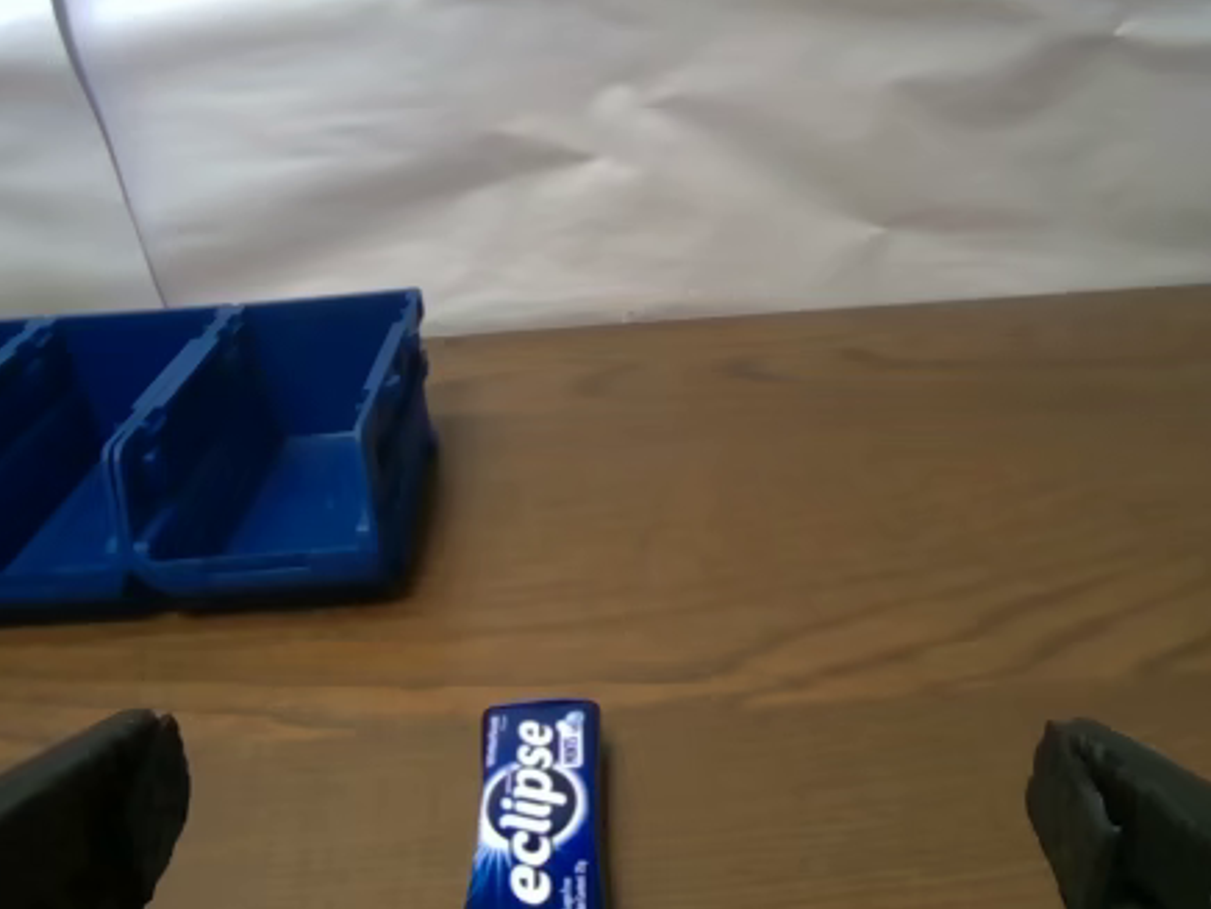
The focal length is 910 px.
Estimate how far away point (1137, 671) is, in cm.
32.7
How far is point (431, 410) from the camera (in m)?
0.534
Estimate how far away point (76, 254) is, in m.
0.578
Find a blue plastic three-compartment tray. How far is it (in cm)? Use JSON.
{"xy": [162, 457], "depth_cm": 37.2}
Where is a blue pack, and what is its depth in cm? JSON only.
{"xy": [540, 865], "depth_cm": 24.9}
